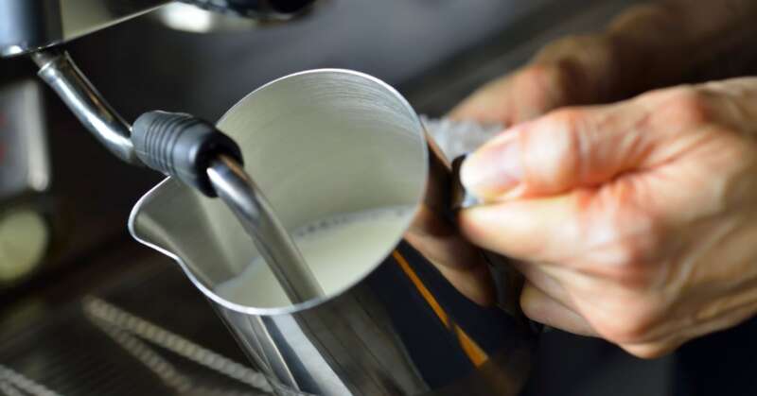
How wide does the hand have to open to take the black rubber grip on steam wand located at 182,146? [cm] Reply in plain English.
In reality, the black rubber grip on steam wand located at 182,146 is 2.0 cm wide.
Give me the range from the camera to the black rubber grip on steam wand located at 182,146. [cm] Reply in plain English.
From the viewpoint of this photo, the black rubber grip on steam wand located at 182,146 is 43.4 cm away.
